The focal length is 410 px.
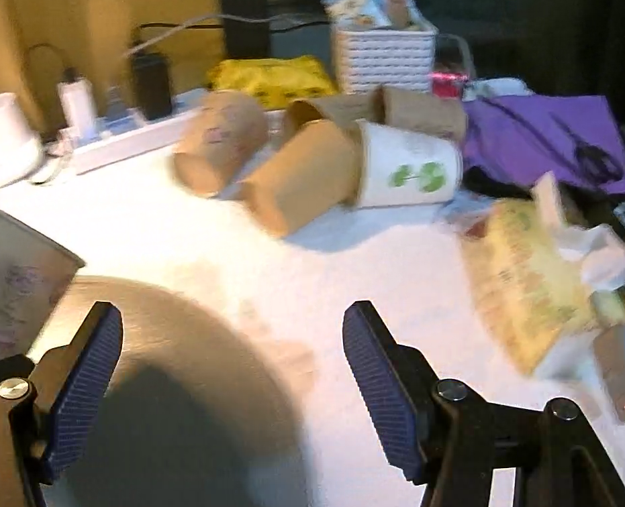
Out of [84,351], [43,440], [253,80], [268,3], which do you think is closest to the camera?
[43,440]

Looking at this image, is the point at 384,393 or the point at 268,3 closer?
the point at 384,393

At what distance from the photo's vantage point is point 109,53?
0.367m

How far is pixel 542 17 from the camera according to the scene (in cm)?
74.0

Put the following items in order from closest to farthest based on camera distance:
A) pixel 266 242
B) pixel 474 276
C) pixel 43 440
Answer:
pixel 43 440, pixel 474 276, pixel 266 242

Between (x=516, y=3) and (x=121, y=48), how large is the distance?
2.609 ft

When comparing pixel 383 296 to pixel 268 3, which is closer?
pixel 383 296

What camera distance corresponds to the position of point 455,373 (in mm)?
237

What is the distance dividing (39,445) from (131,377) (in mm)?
176

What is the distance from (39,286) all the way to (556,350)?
10.70 inches

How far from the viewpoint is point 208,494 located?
0.179m

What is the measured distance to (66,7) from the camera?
1.059ft

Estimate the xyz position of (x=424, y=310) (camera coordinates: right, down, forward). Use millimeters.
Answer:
(76, 39, 271)

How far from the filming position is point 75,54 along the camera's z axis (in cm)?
36.0

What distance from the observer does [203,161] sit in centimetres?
32.0

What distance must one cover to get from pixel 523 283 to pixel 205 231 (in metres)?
0.238

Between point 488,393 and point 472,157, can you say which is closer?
point 488,393

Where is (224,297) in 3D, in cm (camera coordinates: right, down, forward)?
(-5.9, 3.0, 27.5)

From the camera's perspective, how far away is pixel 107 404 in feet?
0.682

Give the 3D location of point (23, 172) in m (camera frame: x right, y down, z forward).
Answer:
(-0.312, -0.083, 0.364)

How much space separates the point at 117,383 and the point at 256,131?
0.242 meters

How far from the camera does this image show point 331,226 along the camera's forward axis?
12.95 inches

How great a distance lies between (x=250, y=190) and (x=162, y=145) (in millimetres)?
173
